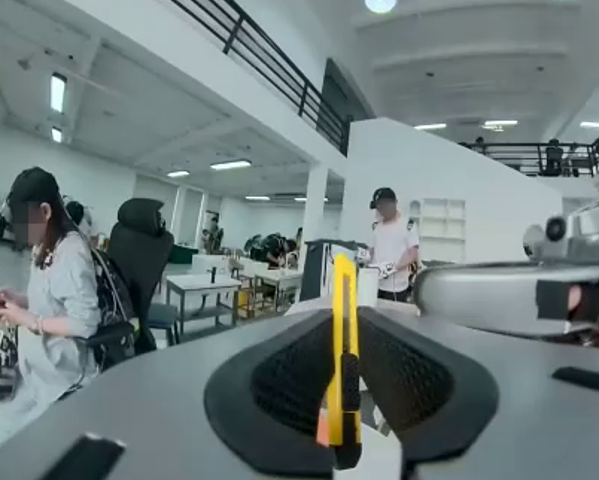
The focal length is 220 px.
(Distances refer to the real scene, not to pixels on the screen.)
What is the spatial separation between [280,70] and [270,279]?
9.743ft

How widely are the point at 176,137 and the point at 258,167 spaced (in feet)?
5.703

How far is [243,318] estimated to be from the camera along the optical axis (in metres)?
3.076

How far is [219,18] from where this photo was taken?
1827mm

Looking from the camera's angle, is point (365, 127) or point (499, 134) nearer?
point (365, 127)

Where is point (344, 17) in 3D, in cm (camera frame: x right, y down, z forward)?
(74.2, -467.5, 331.3)

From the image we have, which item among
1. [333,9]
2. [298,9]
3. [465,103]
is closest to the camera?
[298,9]

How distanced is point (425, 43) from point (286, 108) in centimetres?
405.4

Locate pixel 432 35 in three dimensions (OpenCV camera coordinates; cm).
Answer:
(275.5, -447.7, 311.6)

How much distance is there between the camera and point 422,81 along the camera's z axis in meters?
4.479

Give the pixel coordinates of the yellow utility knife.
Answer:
[344, 336]

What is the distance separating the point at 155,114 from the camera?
2809 millimetres

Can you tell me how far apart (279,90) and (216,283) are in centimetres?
262.8

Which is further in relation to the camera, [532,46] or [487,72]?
[487,72]

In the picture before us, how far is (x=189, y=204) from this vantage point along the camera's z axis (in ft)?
17.984

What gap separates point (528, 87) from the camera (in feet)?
10.542

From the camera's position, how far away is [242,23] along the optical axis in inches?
79.97

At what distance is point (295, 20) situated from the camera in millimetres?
2662
